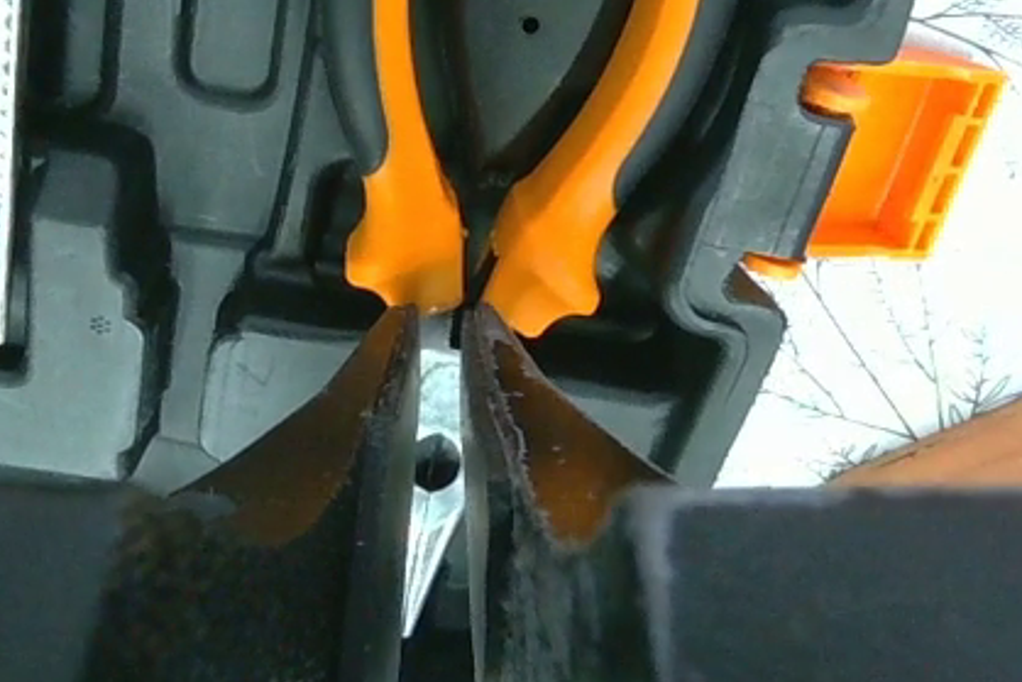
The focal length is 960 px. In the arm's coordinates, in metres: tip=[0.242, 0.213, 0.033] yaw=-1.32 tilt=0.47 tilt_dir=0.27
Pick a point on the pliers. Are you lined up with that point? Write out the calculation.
Pliers: pixel (558, 211)
Going straight down, the gripper lands at: (442, 245)
Gap right in the picture ≈ 0.018 m
Gap up in the picture ≈ 0.018 m
Picture right, in the arm's axes = (cos(yaw), sin(yaw)) = (cos(-1.32), sin(-1.32)) = (0.248, -0.969)
Picture up, in the arm's axes = (-sin(yaw), cos(yaw)) = (0.969, 0.248)
Move = gap right · picture right + gap up · picture up = 0.018 · (0.248, -0.969) + 0.018 · (0.969, 0.248) = (0.022, -0.013) m
New position = tip + move = (0.242, 0.213) + (0.022, -0.013) = (0.264, 0.200) m
Length of the move = √(0.022² + (-0.013)²) = 0.026 m
Lined up (within 0.02 m)? 0.026 ≥ 0.02, so no
